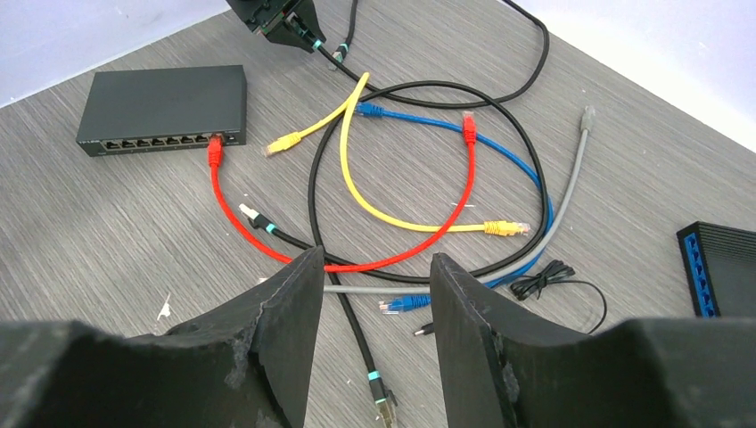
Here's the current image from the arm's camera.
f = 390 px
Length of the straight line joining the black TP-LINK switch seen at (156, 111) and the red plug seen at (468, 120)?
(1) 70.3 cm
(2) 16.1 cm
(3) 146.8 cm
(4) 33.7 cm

(4)

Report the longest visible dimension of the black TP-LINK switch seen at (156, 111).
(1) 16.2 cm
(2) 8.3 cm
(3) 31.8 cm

(1)

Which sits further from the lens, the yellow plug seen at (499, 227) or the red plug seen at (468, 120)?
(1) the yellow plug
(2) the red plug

(2)

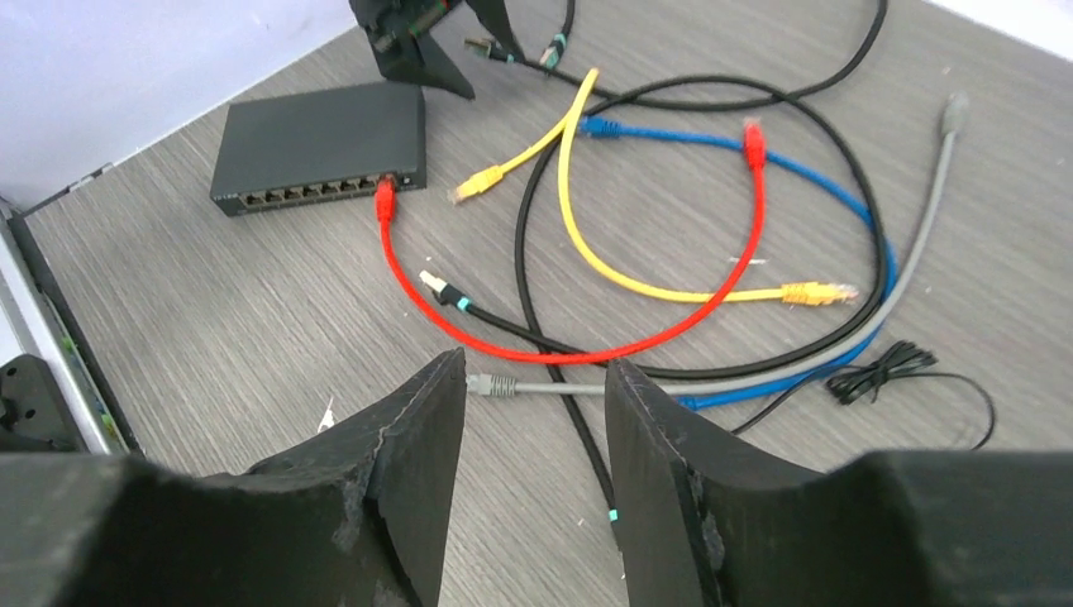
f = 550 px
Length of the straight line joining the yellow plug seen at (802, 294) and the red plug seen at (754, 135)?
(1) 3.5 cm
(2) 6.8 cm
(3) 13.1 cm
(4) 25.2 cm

(3)

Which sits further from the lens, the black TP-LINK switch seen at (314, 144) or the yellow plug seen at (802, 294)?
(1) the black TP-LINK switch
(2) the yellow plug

(1)

